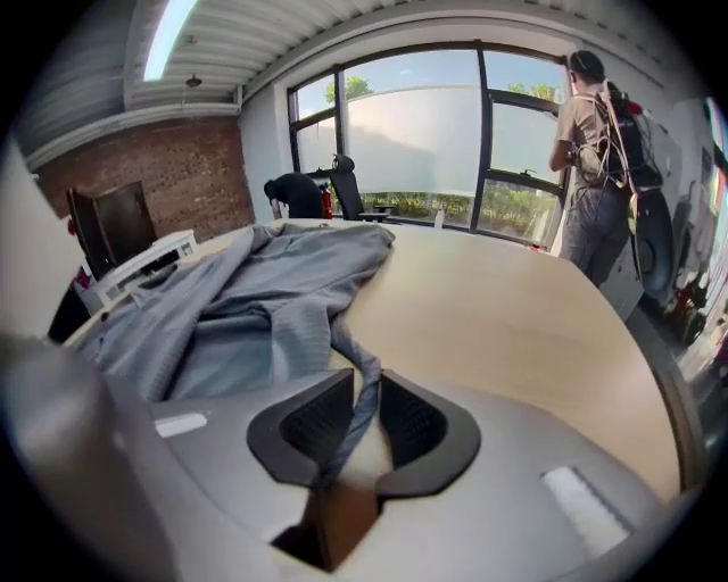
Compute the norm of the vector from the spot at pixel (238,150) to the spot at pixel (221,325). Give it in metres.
~3.87 metres

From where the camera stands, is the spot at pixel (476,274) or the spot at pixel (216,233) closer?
Looks like the spot at pixel (476,274).

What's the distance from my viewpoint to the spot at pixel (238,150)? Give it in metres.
Looks like 2.10 metres.

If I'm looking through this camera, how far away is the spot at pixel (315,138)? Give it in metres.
About 1.90 metres.

